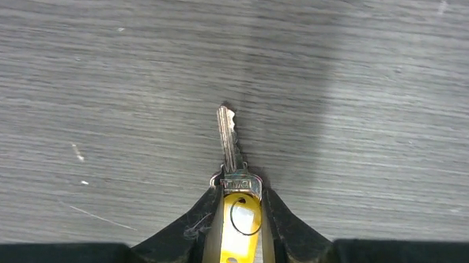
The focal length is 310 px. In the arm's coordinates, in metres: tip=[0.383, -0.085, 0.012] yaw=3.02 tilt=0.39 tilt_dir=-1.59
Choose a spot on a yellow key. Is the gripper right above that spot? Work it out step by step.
Yellow key: at (242, 208)
Where the gripper would land: (240, 192)
Offset right in the picture ≈ 0.001 m
Offset up in the picture ≈ -0.002 m
Picture right, in the arm's axes = (cos(yaw), sin(yaw)) = (cos(3.02), sin(3.02)) = (-0.993, 0.121)
Picture up, in the arm's axes = (-sin(yaw), cos(yaw)) = (-0.121, -0.993)
Move = offset right * picture right + offset up * picture up = 0.001 * (-0.993, 0.121) + (-0.002) * (-0.121, -0.993) = (-0.001, 0.002) m
New position = tip + move = (0.383, -0.085) + (-0.001, 0.002) = (0.382, -0.083) m
Length of the move = sqrt((-0.001)^2 + 0.002^2) = 0.002 m
Lined up (within 0.02 m)? 0.002 < 0.02, so yes
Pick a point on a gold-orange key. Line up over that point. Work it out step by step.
Gold-orange key: at (242, 185)
Where the gripper would land: (240, 192)
Offset right in the picture ≈ 0.000 m
Offset up in the picture ≈ 0.008 m
Picture right, in the arm's axes = (cos(yaw), sin(yaw)) = (cos(3.02), sin(3.02)) = (-0.993, 0.121)
Picture up, in the arm's axes = (-sin(yaw), cos(yaw)) = (-0.121, -0.993)
Move = offset right * picture right + offset up * picture up = 0.000 * (-0.993, 0.121) + 0.008 * (-0.121, -0.993) = (-0.001, -0.008) m
New position = tip + move = (0.383, -0.085) + (-0.001, -0.008) = (0.382, -0.093) m
Length of the move = sqrt((-0.001)^2 + (-0.008)^2) = 0.008 m
Lined up before moving (within 0.02 m)? 0.008 < 0.02, so yes
